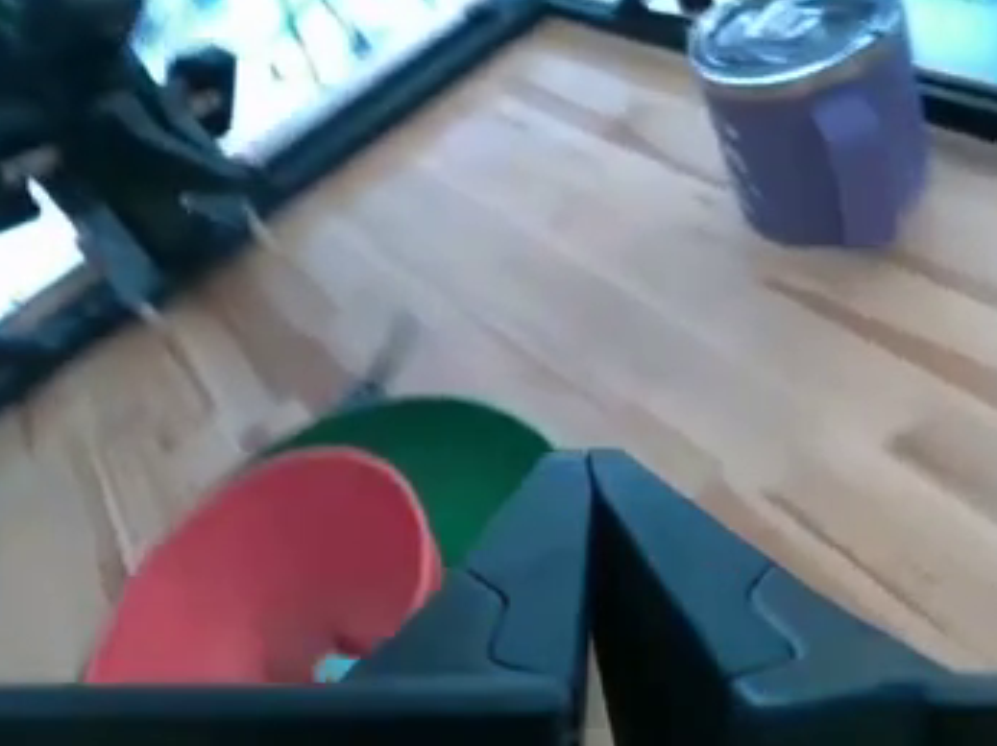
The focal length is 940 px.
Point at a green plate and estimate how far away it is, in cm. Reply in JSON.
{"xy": [465, 450], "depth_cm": 46.1}
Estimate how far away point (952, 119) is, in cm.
51.1
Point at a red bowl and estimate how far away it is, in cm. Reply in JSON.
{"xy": [292, 574], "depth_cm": 43.6}
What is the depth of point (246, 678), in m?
0.414
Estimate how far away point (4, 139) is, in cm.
49.7
